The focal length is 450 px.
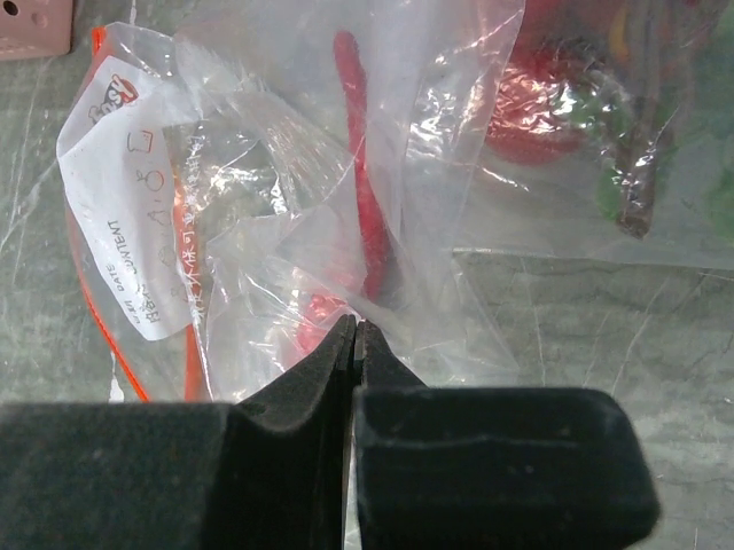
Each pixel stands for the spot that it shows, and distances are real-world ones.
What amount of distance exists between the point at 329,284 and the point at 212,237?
0.238 feet

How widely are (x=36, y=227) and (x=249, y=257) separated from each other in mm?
237

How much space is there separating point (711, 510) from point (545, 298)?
0.088 m

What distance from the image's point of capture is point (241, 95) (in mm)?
237

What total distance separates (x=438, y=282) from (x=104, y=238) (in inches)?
6.34

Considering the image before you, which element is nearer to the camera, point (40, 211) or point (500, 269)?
point (500, 269)

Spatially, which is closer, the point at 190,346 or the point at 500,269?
the point at 500,269

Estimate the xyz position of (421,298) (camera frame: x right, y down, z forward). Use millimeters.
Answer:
(20, 12, 200)

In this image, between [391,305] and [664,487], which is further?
[391,305]

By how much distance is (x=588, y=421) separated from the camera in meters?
0.037

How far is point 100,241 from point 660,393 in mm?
249

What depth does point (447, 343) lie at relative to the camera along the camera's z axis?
195mm

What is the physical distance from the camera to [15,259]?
366 mm

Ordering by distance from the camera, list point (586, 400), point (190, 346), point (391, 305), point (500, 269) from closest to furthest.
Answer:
point (586, 400) → point (500, 269) → point (391, 305) → point (190, 346)

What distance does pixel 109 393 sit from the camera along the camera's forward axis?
0.310 metres

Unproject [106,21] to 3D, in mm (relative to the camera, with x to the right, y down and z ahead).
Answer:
(-182, -170, 301)

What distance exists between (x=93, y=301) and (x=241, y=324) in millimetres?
153

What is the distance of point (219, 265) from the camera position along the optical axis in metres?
0.234

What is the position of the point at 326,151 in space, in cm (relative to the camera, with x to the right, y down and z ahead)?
(-2.4, -5.9, 22.2)

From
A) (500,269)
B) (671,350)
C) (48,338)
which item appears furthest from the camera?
(48,338)

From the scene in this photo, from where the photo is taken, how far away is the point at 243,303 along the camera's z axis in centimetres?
23.2

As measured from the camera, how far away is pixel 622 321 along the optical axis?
0.163m

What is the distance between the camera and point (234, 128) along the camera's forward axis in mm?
237
